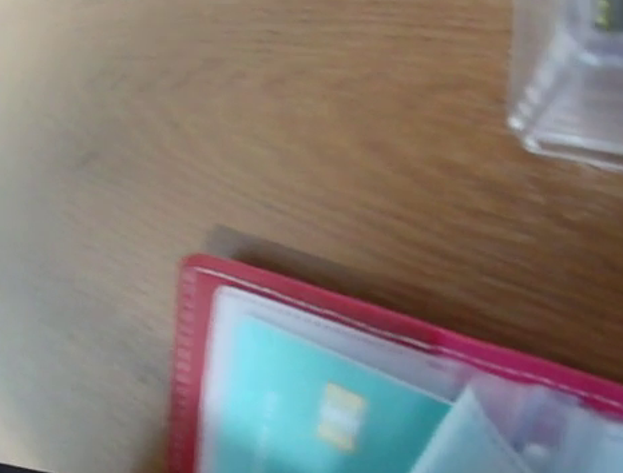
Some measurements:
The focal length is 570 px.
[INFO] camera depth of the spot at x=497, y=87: 8.8 cm
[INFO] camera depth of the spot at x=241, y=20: 12.2 cm
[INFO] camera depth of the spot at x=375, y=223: 10.2 cm
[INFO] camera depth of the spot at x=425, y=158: 9.6 cm
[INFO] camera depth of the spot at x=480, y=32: 9.0 cm
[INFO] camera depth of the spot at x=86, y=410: 16.1 cm
